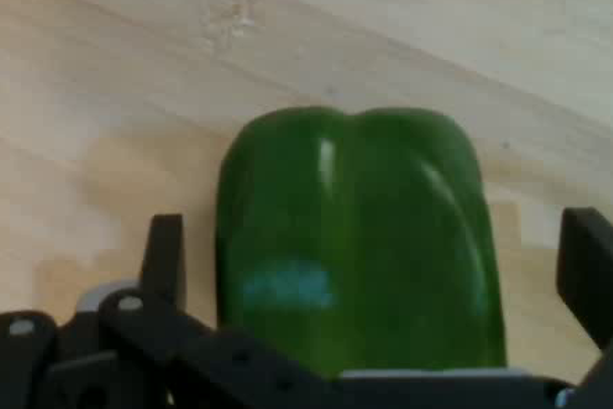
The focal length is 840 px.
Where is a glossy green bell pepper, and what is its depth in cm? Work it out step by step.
Pixel: (356, 263)
Endpoints: (217, 248), (491, 231)
Apparent size = sqrt((491 - 217)^2 + (248 - 231)^2) = 275 px
Physical size: about 5.8 cm
Distance = focal length * physical size / apparent size = 840 * 5.8 / 275 = 17.7 cm
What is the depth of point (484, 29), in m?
0.237
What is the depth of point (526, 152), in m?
0.231
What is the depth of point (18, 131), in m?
0.252
